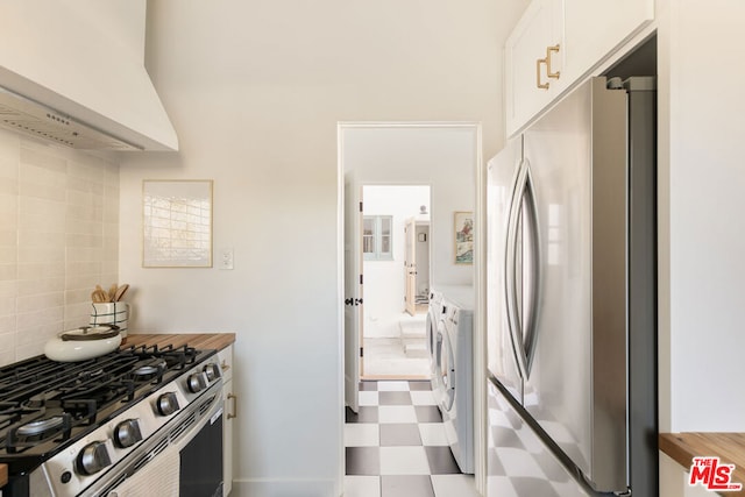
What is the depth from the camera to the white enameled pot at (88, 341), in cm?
143.8
